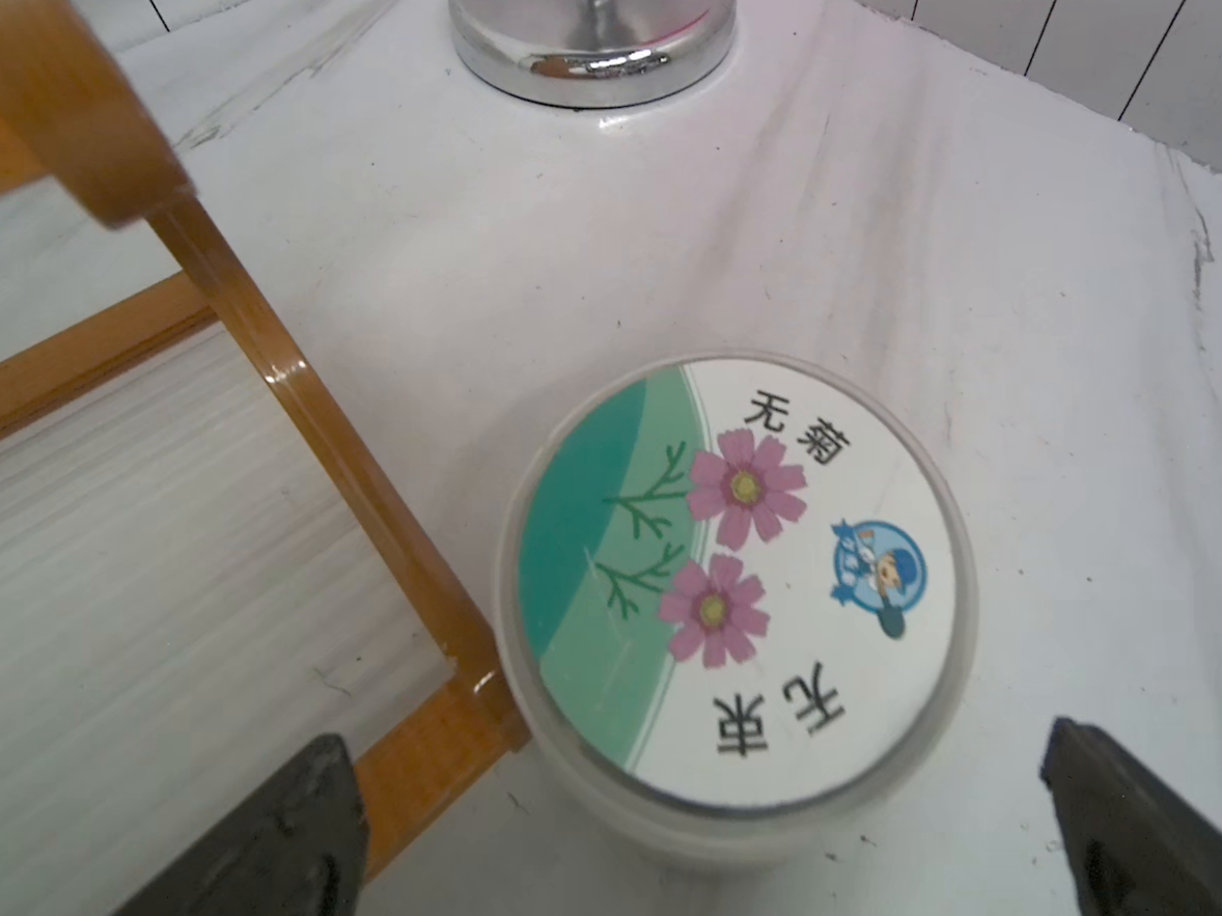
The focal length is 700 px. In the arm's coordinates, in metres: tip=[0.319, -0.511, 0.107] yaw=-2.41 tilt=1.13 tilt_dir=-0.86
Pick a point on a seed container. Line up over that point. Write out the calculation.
Seed container: pixel (742, 590)
Where the gripper would land: (690, 758)
Gap right in the image ≈ 0.008 m
Gap up in the image ≈ 0.022 m
Image right, in the arm's axes = (cos(yaw), sin(yaw)) = (cos(-2.41), sin(-2.41)) = (-0.744, -0.668)
Image up, in the arm's axes = (-sin(yaw), cos(yaw)) = (0.668, -0.744)
Move = gap right × image right + gap up × image up = 0.008 × (-0.744, -0.668) + 0.022 × (0.668, -0.744) = (0.009, -0.022) m
New position = tip + move = (0.319, -0.511) + (0.009, -0.022) = (0.328, -0.533) m
Length of the move = √(0.009² + (-0.022)²) = 0.024 m
Lined up already (within 0.02 m)? 0.024 ≥ 0.02, so no
